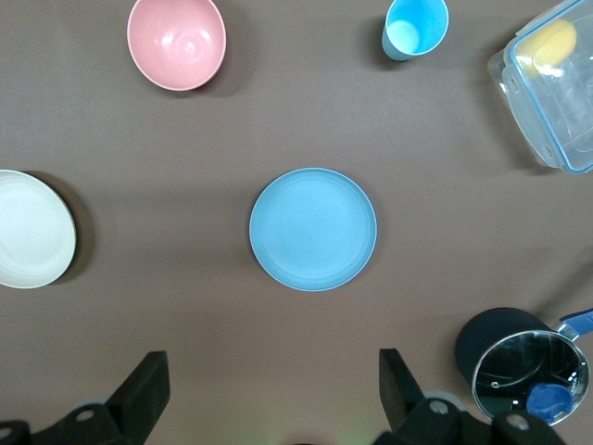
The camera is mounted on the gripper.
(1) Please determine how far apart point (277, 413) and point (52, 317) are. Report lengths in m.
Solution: 0.44 m.
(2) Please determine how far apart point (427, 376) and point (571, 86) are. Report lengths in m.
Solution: 0.50 m.
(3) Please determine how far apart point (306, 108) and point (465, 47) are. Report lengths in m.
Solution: 0.25 m.
